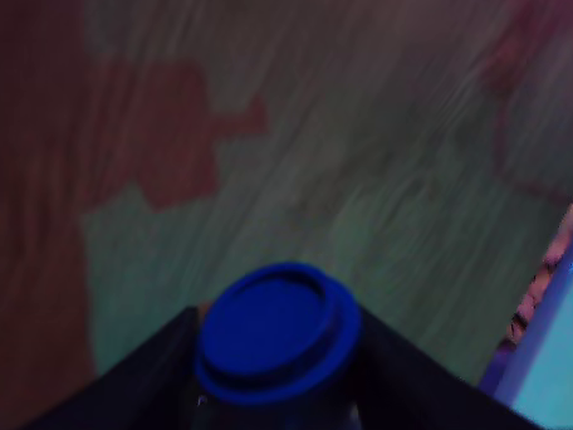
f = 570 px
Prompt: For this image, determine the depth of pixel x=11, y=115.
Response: I'd say 28.4 centimeters.

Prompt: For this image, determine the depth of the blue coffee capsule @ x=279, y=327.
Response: 10.7 centimeters.

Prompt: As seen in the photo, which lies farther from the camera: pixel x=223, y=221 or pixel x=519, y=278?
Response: Pixel x=519, y=278 is further.

